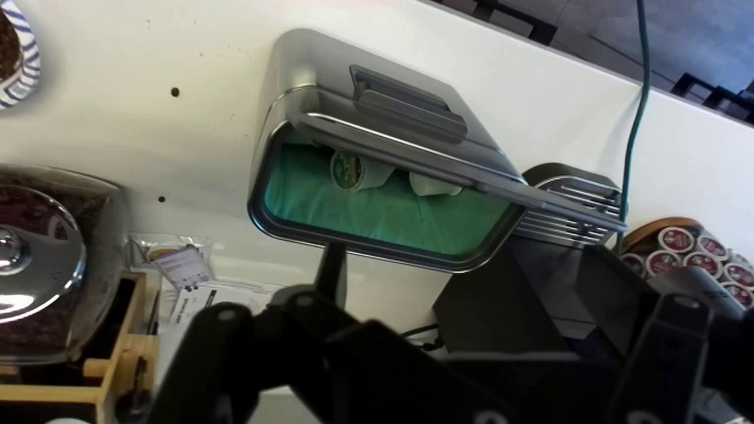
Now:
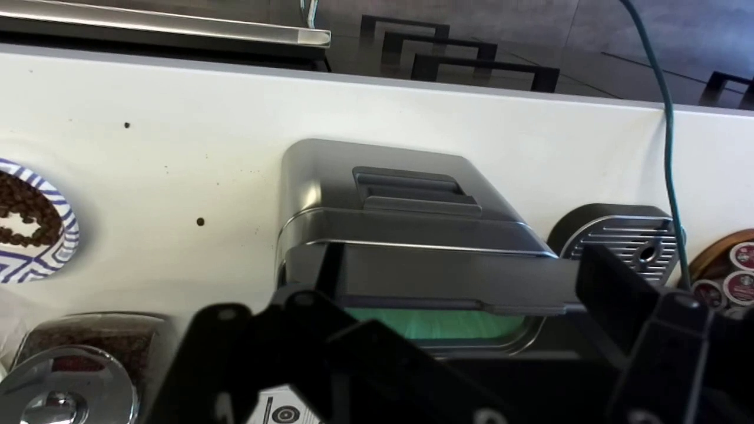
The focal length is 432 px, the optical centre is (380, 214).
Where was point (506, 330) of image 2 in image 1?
[463, 249]
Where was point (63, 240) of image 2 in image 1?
[21, 74]
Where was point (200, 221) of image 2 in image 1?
[175, 92]
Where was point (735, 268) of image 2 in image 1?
[660, 248]
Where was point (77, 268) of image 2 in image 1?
[30, 112]
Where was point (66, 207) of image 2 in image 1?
[29, 37]
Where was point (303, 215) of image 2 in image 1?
[296, 91]
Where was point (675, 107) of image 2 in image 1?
[651, 88]
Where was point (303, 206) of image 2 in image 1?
[296, 85]
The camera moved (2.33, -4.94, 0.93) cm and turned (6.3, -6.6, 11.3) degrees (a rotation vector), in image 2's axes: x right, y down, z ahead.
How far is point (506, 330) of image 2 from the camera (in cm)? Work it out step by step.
Same point in image 1: (463, 249)
Lens distortion: small
Without the rotation = (463, 249) rotated by (-6.3, 6.6, -11.3) degrees = (528, 276)
Shift in y = 276 - 330 = -54 px
Pixels from centre = 276 - 214 = 62 px
Depth = (focal length × move down - pixels from centre × move ahead) / shift = (432 × (-4.94) - 62 × 0.93) / (-54) = (-2134.08 - 57.66) / (-54) = -2191.74 / (-54) = 40.6 cm
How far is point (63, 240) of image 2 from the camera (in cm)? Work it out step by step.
Same point in image 1: (21, 74)
Lens distortion: small
Without the rotation = (21, 74) rotated by (-6.3, 6.6, -11.3) degrees = (90, 194)
Shift in y = 194 - 240 = -46 px
Pixels from centre = 194 - 214 = -20 px
Depth = (focal length × move down - pixels from centre × move ahead) / shift = (432 × (-4.94) - (-20) × 0.93) / (-46) = (-2134.08 - (-18.6)) / (-46) = -2115.48 / (-46) = 46.0 cm
